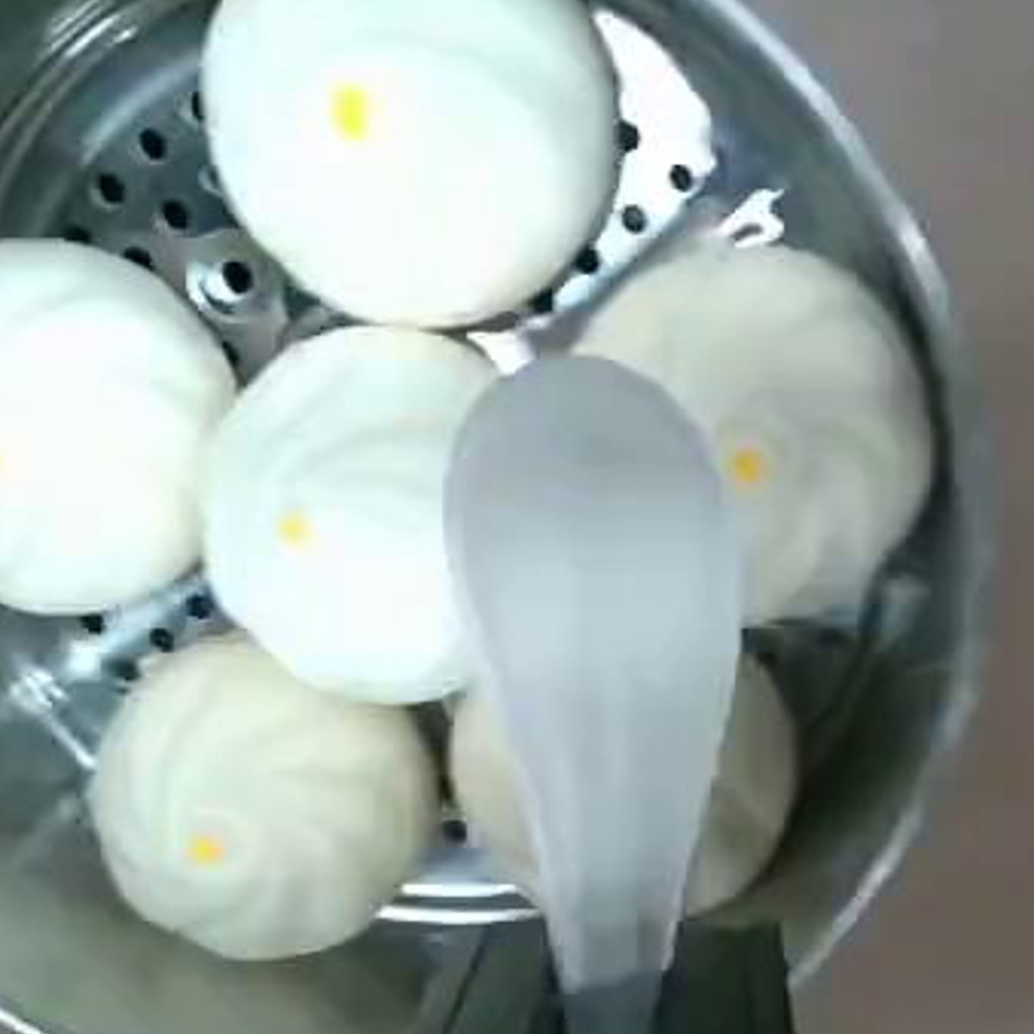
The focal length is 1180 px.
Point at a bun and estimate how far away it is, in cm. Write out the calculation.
Location: (407, 102)
Edges: (202, 112), (617, 112)
Size in pixels = 617 - 202 = 415 px
True size ≈ 7.7 cm
Depth = focal length * true size / size in pixels = 1180 * 7.7 / 415 = 21.9 cm
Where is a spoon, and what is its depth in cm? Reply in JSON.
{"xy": [596, 635], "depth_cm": 14.4}
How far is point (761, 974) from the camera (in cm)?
12.9
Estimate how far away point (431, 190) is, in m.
0.211
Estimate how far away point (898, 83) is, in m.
0.367
